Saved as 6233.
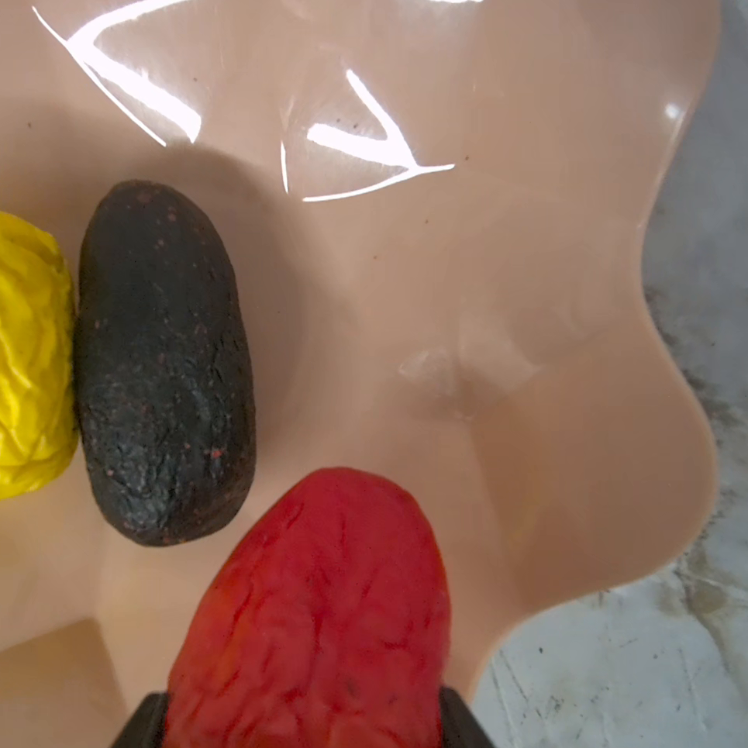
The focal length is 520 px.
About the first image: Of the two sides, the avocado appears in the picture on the left.
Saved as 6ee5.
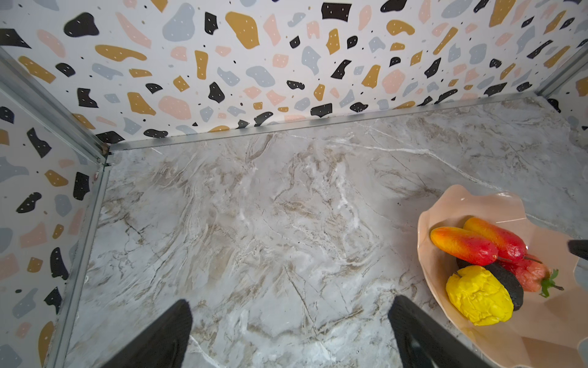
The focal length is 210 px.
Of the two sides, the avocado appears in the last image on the right.
